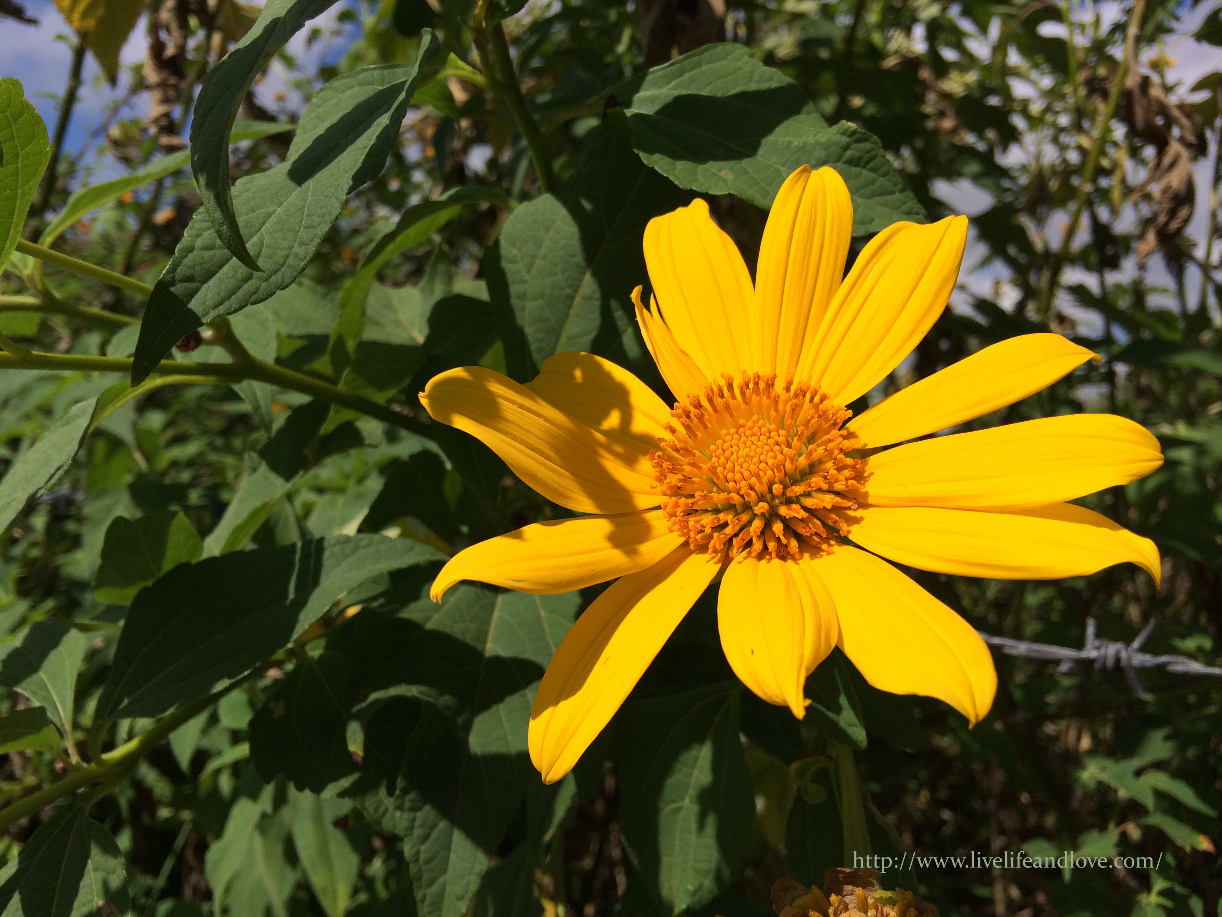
(1) Which is the far one, the flower disc florets or the yellow petal at (1003, 542)?
Solution: flower disc florets
(2) Tell me the distance between the camera and the yellow flower at (787, 472). Report lengths in centimetres. Roughly is fine. Digits only.
Solution: 16
(3) Width of the yellow flower at (787, 472) greater than 7 cm?
Solution: yep
(4) How broad is the flower disc florets, in centimetres? Roughly is fine. Digits only.
Solution: 3
(5) How long is it, the yellow petal at (1003, 542), in centimetres? Roughly is fine. Digits only.
Solution: 4
